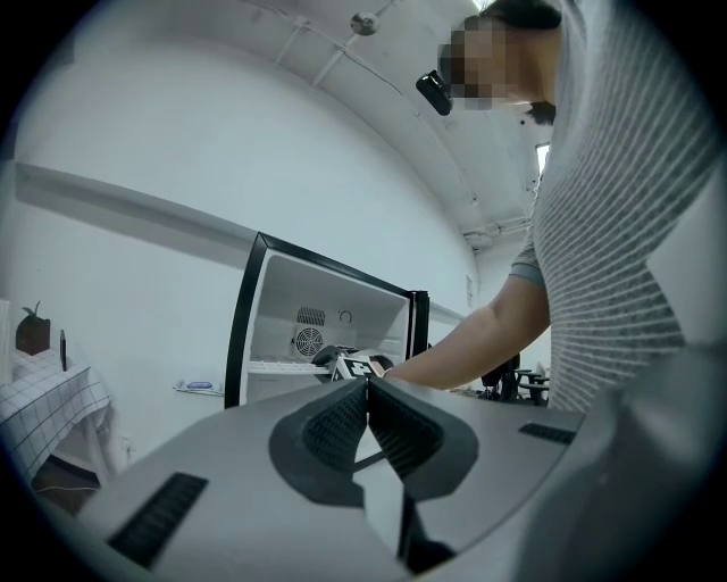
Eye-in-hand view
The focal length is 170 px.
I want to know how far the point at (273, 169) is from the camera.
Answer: The point at (273, 169) sits about 77.2 cm away.
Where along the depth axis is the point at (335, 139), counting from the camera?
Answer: Around 108.3 cm.
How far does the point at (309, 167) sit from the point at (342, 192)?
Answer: I get 27.4 cm.
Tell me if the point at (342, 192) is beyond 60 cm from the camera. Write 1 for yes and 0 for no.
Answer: 1
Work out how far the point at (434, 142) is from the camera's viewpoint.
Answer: I'd say 149.2 cm.
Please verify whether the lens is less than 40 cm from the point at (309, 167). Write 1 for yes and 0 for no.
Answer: 0
